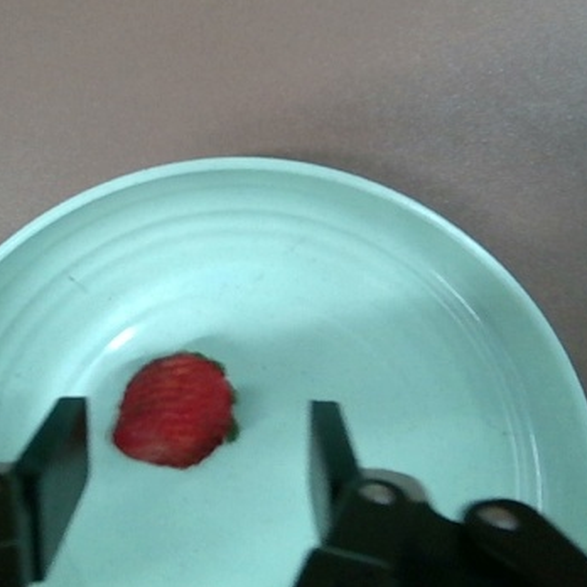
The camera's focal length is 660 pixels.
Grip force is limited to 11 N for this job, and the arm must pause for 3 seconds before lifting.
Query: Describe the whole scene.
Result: A round, pale blue-green plate rests on a plain brownish-grey surface. A single red strawberry with a bit of green at its edge lies on the plate. Two dark gripper jaws are open on either side of it at the bottom of the view.
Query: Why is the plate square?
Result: It isn't square; it's round.
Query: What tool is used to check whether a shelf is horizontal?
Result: A spirit level
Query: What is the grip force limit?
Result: 11 N
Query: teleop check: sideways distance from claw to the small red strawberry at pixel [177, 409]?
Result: 0.5 cm to the left
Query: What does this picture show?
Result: A red strawberry sits on a pale green plate, with the dark jaws of a gripper reaching in from the bottom of the picture.
